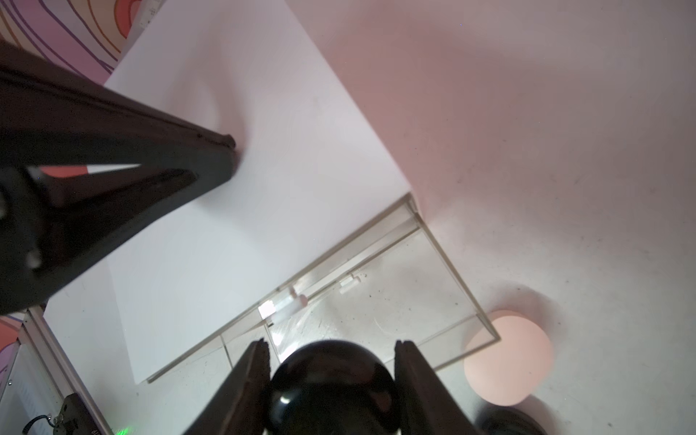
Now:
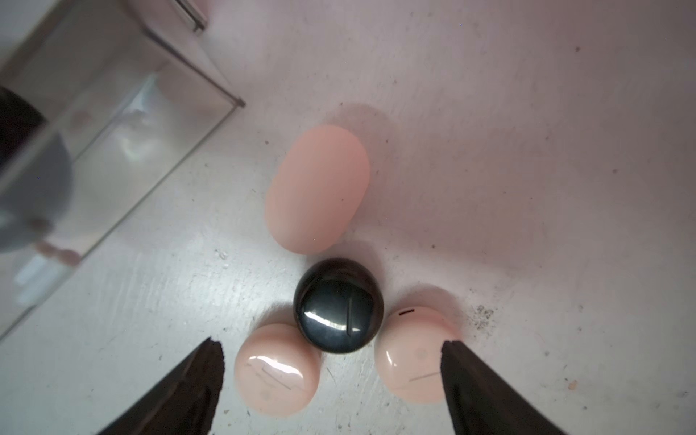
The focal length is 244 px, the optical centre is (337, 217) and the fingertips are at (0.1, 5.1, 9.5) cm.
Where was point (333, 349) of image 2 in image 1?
out of view
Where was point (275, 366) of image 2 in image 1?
out of view
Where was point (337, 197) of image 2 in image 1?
[523, 370]
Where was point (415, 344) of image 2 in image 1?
out of view
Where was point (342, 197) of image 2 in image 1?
[527, 371]
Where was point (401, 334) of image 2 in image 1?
out of view
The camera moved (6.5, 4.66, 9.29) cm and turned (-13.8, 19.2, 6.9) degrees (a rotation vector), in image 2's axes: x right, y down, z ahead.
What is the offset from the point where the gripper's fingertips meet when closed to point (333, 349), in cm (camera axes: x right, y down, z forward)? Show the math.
Same point in image 1: out of view, so can't triangulate
Depth by eye ≈ 13.2 cm
Right of the camera ≈ -0.2 cm
Down from the camera ≈ 6.7 cm
Offset = (right, down, depth) − fingertips = (-0.2, 6.7, 13.2) − (0.1, 5.1, 9.5) = (-0.3, 1.6, 3.7) cm
Is that point where the fingertips would close? no
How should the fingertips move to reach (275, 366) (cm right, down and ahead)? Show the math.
Same point in image 1: out of view, so can't triangulate
Depth by eye ≈ 13.5 cm
Right of the camera ≈ -3.4 cm
Down from the camera ≈ 7.7 cm
Offset = (right, down, depth) − fingertips = (-3.4, 7.7, 13.5) − (0.1, 5.1, 9.5) = (-3.5, 2.6, 4.0) cm
Is that point where the fingertips would close? no
